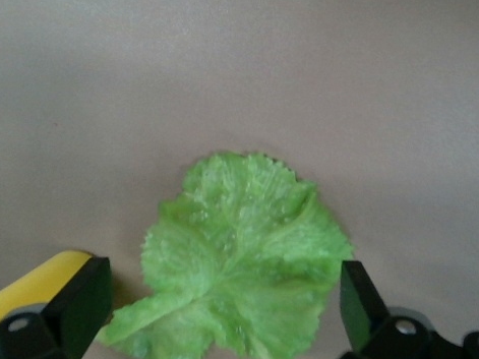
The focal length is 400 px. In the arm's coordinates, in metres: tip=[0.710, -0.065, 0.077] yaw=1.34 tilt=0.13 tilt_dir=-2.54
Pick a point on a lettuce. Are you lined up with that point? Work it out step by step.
Lettuce: pixel (232, 272)
Going straight down, the gripper lands at: (247, 222)
Offset right in the picture ≈ -0.009 m
Offset up in the picture ≈ -0.030 m
Picture right, in the arm's axes = (cos(yaw), sin(yaw)) = (cos(1.34), sin(1.34)) = (0.229, 0.973)
Picture up, in the arm's axes = (-sin(yaw), cos(yaw)) = (-0.973, 0.229)
Move = offset right · picture right + offset up · picture up = -0.009 · (0.229, 0.973) + (-0.030) · (-0.973, 0.229) = (0.027, -0.016) m
New position = tip + move = (0.710, -0.065) + (0.027, -0.016) = (0.737, -0.081) m
Distance to move = √(0.027² + (-0.016)²) = 0.031 m
Lined up (within 0.02 m)? 0.031 ≥ 0.02, so no
